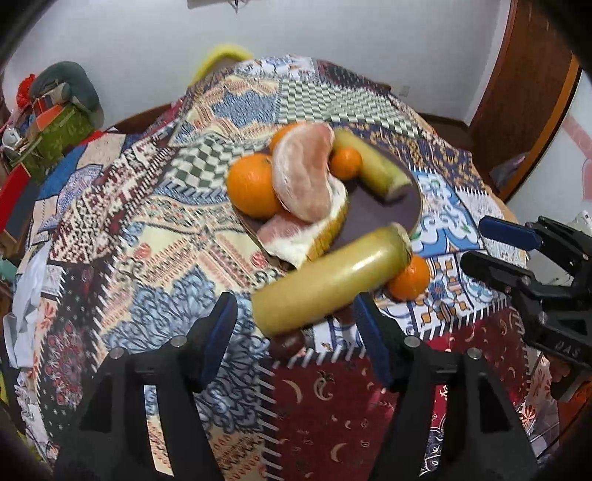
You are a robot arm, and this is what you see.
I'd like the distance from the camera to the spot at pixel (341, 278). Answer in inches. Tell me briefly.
About 5.4 in.

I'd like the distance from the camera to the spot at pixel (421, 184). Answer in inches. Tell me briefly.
About 9.7 in.

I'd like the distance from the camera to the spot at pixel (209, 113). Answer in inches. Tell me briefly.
About 13.3 in.

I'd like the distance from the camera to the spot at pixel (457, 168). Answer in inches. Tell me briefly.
About 11.7 in.

